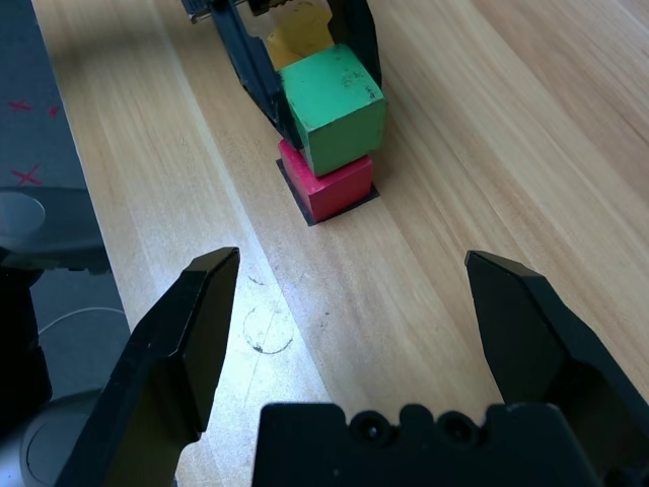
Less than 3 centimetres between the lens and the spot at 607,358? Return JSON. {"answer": false}
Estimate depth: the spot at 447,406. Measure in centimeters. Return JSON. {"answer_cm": 20.6}
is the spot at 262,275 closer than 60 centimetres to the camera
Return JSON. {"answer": true}
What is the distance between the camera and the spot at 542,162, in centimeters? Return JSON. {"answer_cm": 25.1}
